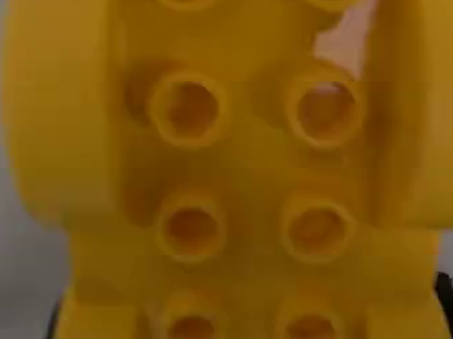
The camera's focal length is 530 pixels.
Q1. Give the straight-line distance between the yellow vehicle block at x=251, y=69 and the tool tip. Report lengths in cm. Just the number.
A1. 5.2

